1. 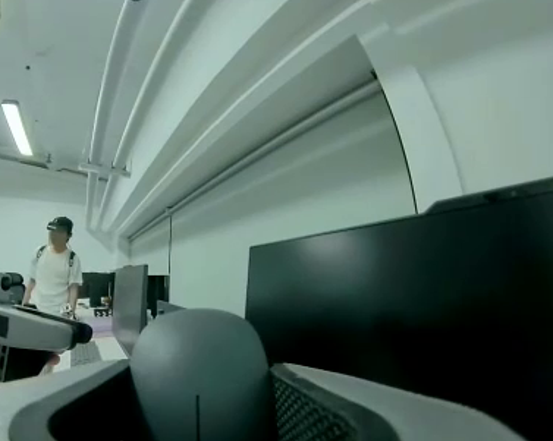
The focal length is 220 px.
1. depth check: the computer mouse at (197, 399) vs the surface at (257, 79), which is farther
The surface at (257, 79)
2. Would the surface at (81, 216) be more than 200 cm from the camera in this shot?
Yes
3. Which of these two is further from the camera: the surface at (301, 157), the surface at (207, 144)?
The surface at (207, 144)
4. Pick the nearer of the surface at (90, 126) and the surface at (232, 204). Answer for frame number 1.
The surface at (232, 204)
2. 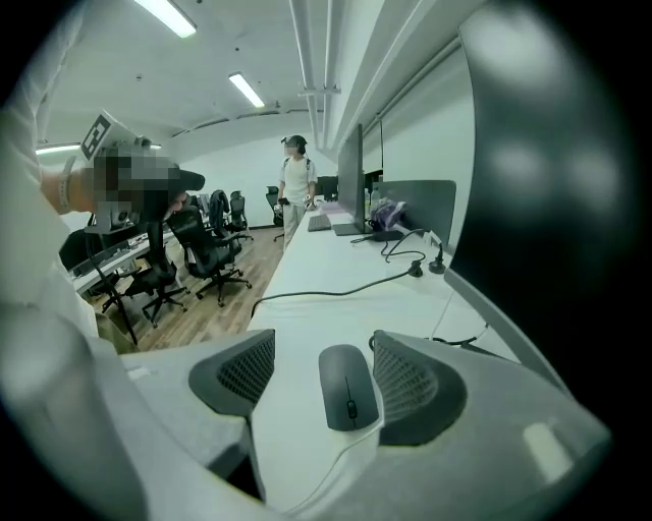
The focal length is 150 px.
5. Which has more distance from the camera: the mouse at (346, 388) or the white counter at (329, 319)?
The white counter
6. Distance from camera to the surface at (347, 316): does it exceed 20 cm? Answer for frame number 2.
Yes
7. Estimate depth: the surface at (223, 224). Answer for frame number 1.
128.3 cm
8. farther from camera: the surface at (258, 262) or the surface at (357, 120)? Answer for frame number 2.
The surface at (258, 262)
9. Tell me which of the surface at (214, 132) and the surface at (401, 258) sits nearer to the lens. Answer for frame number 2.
The surface at (401, 258)
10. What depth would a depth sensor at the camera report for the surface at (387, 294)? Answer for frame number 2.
32.3 cm
